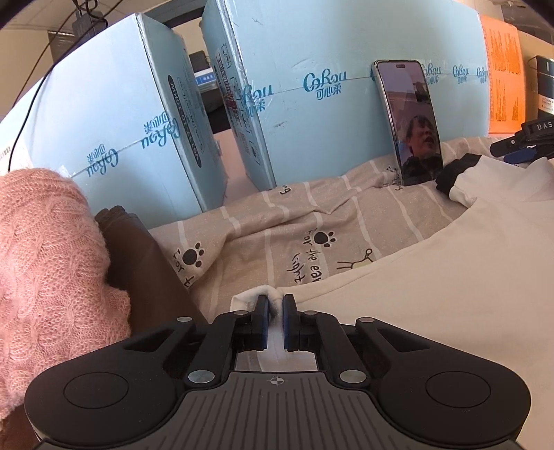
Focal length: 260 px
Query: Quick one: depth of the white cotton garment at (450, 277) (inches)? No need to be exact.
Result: 6 inches
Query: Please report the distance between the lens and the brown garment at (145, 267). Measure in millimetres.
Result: 173 millimetres
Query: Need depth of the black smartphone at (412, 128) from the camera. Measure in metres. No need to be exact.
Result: 0.26 metres
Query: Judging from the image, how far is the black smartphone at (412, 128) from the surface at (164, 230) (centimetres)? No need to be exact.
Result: 30 centimetres
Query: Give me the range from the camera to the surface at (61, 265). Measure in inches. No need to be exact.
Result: 4 inches
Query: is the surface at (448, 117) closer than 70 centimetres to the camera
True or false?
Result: True
